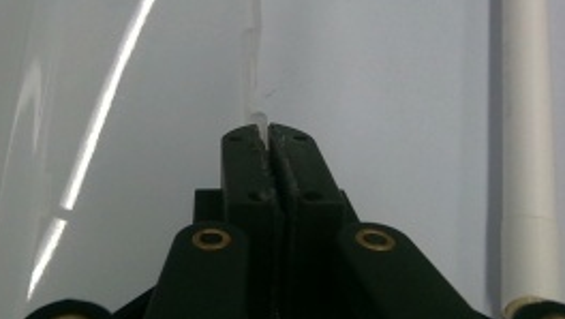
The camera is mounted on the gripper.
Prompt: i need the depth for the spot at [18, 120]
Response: Around 15.6 cm.

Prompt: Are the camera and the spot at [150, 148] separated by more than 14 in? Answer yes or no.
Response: no

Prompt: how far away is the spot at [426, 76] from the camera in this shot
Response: About 16.0 cm.

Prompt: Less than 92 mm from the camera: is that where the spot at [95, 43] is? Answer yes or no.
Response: no

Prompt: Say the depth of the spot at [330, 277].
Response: About 7.7 cm.

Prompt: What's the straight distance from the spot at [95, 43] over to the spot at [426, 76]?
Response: Roughly 11.9 cm.

